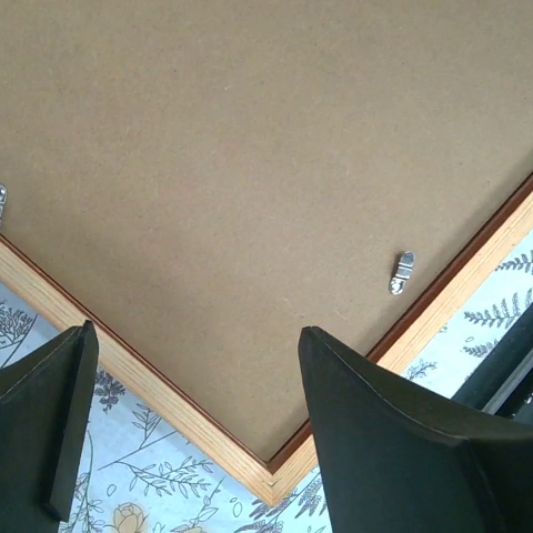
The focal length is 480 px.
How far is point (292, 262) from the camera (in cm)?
24.4
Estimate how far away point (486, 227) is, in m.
0.253
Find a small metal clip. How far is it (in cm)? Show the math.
Position in the image: (408, 260)
Opposite edges: (394, 293), (411, 251)
Span in pixels = √((411 − 394)² + (293 − 251)²) = 45 px
Real span ≈ 2.4 cm
Depth = focal length × real span / span in pixels = 480 × 2.4 / 45 = 25.6 cm
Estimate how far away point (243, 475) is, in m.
0.242
